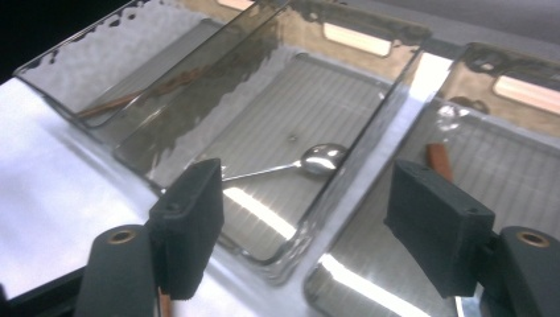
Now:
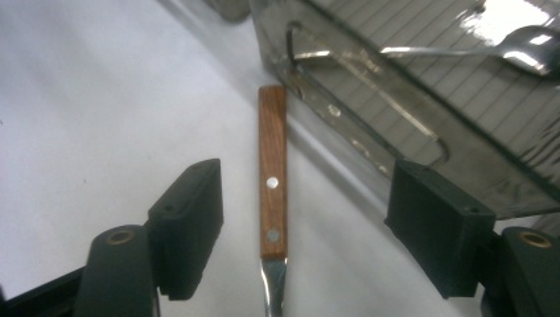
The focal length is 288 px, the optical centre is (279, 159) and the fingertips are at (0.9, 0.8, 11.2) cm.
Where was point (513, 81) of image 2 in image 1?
[314, 180]
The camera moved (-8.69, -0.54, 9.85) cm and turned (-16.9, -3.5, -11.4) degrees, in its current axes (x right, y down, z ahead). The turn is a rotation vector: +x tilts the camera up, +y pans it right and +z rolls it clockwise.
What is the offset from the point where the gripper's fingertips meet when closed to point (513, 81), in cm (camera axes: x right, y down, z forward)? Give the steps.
Same point in image 1: (314, 180)
Lens distortion: small
With the camera's turn undone = (314, 180) rotated by (16.9, 3.5, 11.4) degrees = (336, 103)
Disparity in x = 336 - 513 = -177 px
Pixels from centre = 336 - 279 = 57 px
Depth = (focal length * move right - pixels from centre * move ahead) / disparity = (288 * (-8.69) - 57 * 9.85) / (-177) = (-2502.72 - 561.45) / (-177) = -3064.17 / (-177) = 17.3 cm
Right of the camera: about 14.2 cm
Down from the camera: about -4.8 cm
From the fingertips = (right, down, depth) - fingertips = (14.2, -4.8, 17.3) - (0.9, 0.8, 11.2) = (13.3, -5.6, 6.1) cm
Between the fingers? no
